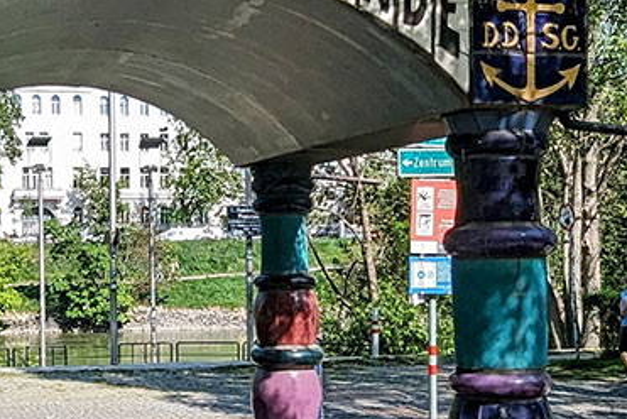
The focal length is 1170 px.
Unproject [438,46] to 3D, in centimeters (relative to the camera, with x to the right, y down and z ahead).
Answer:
(52, -69, 512)

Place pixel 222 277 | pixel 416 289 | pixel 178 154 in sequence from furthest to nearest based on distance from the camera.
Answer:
pixel 222 277
pixel 178 154
pixel 416 289

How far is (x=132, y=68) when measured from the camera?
23.6 feet

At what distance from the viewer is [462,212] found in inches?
209

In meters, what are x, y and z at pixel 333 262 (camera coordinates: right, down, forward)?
(0.58, 1.61, 35.69)

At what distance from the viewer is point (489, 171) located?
205 inches

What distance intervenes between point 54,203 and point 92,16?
59.6m

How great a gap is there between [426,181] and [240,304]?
160 ft

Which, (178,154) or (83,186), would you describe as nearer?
(178,154)

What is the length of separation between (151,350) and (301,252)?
31.4 metres

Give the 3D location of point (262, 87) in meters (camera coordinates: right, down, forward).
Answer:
(-0.30, -0.70, 6.76)

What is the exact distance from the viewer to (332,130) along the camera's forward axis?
23.1 ft

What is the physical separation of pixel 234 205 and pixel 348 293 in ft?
15.3

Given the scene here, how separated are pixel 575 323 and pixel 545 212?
6748mm

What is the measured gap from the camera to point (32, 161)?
33204mm

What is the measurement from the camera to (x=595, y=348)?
89.9 ft

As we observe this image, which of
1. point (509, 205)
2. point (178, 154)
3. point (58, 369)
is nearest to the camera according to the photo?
point (509, 205)

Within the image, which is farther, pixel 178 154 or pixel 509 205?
pixel 178 154

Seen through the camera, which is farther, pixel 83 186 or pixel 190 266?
pixel 190 266

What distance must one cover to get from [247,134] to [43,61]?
1.68 meters

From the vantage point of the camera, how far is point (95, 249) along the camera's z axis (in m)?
47.0

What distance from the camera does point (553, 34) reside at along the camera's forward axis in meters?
5.30

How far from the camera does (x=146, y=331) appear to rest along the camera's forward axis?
4891 cm
